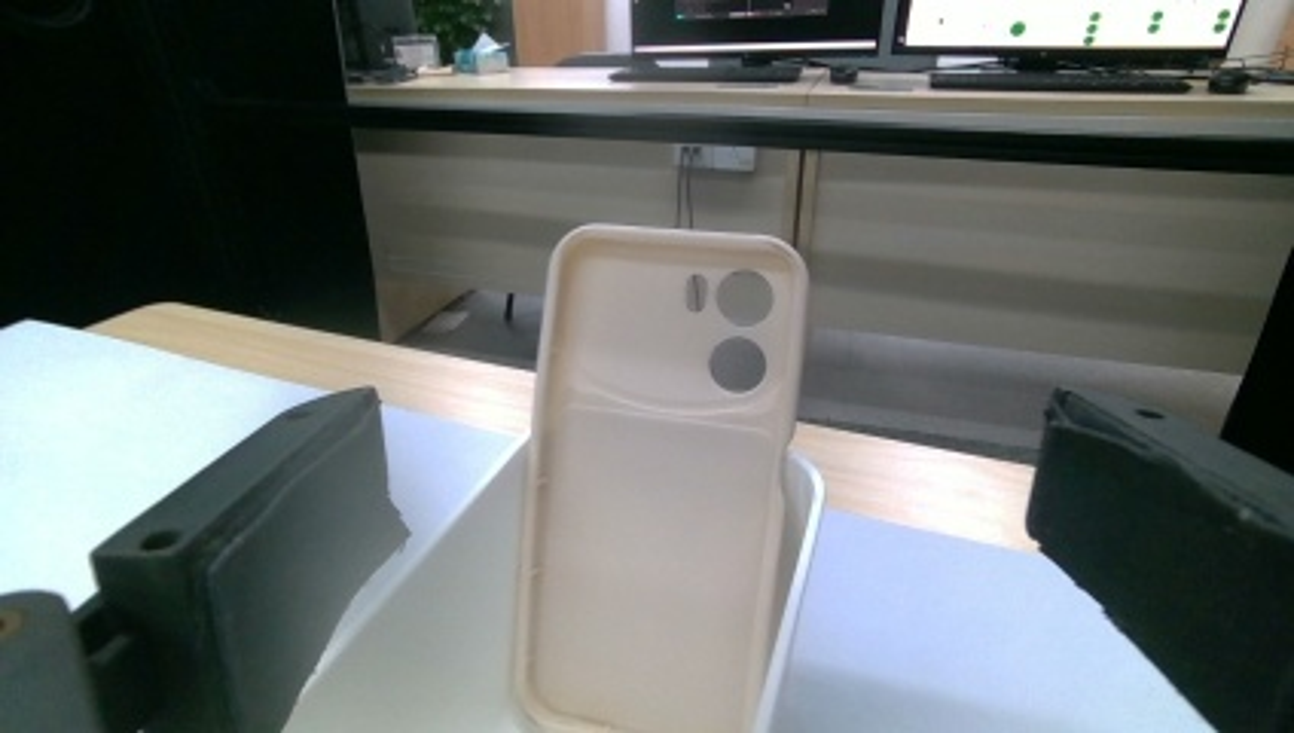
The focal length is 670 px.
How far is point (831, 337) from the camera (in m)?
1.571
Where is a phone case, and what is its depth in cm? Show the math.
Pixel: (672, 343)
Endpoints: (531, 471), (780, 493)
Size in pixels = √((780 − 531)² + (493 − 471)²) = 250 px
Physical size ≈ 8.0 cm
Distance = focal length × physical size ÷ size in pixels = 670 × 8.0 ÷ 250 = 21.4 cm
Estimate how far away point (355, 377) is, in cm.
48.9
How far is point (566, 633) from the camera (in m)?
0.222
